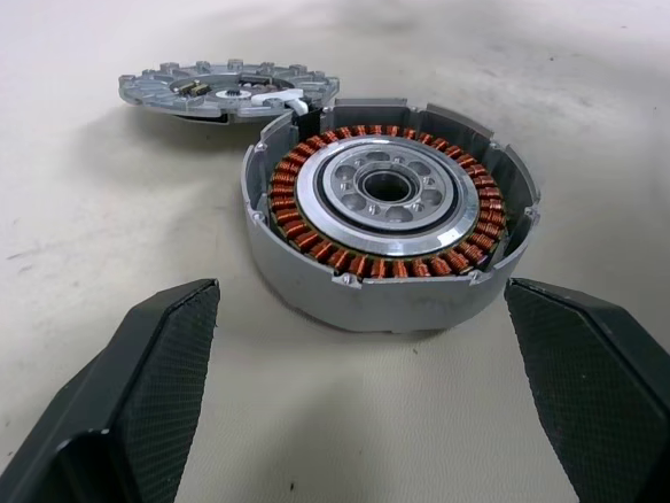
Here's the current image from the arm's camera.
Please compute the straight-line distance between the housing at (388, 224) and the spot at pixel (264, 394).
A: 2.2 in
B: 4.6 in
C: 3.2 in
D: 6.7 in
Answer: A
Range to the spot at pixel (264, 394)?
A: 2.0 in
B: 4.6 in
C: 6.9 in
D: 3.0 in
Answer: B
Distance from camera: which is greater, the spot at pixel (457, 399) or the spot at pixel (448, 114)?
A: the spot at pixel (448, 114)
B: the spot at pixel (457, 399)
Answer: A
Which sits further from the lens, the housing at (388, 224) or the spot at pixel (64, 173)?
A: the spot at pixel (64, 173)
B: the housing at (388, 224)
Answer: A
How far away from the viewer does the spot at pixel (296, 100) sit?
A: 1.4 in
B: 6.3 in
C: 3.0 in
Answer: B
